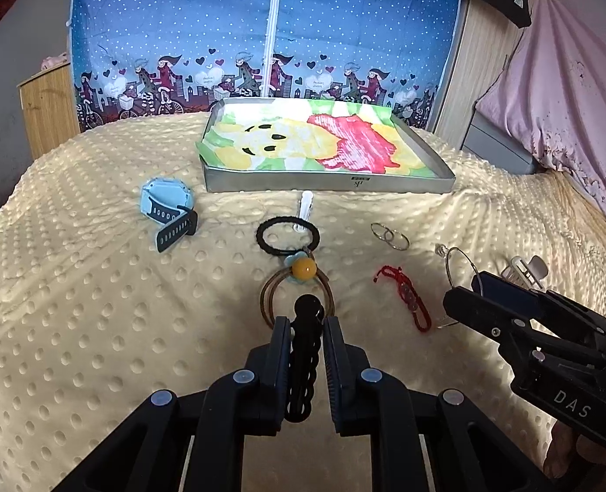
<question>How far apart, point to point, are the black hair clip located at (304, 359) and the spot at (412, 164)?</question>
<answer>0.400 metres</answer>
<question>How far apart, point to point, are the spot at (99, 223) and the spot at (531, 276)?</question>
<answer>0.500 metres</answer>
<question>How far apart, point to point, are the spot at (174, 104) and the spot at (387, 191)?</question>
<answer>0.834 metres</answer>
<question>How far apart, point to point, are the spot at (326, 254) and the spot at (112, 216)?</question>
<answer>0.224 metres</answer>
